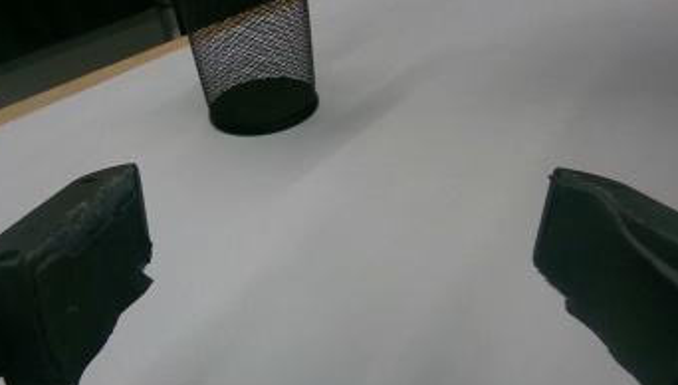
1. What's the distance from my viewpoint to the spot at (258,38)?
around 262 mm
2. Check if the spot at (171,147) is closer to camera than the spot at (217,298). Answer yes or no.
no
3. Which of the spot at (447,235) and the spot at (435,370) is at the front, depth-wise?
the spot at (435,370)
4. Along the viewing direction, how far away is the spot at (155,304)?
around 185 mm
